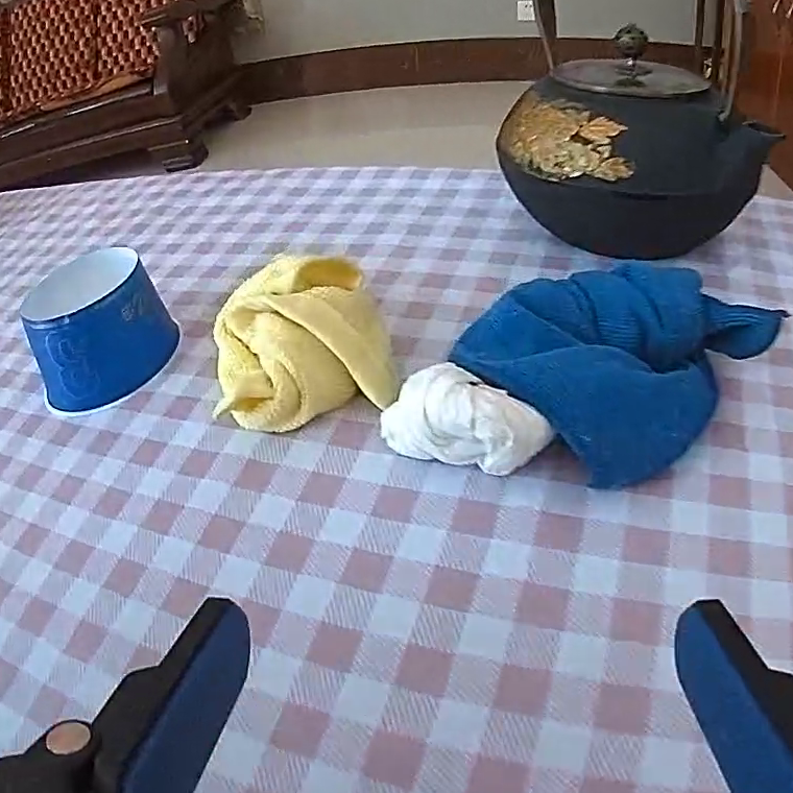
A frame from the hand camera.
In a 1x2 grid whose cells are indexed by decreasing x, which cell contains the black iron kettle at pixel <626, 185>, column 1 or column 0?
Column 0
If you pan a magnifier downward starting at the photo's top edge, which of the black iron kettle at pixel <626, 185> or the white crumpled wad at pixel <464, 425> does it pass over first?
The black iron kettle
Were the black iron kettle at pixel <626, 185> and the white crumpled wad at pixel <464, 425> swapped, would the camera then see the black iron kettle at pixel <626, 185> to the left or right of the white crumpled wad at pixel <464, 425>?
Left
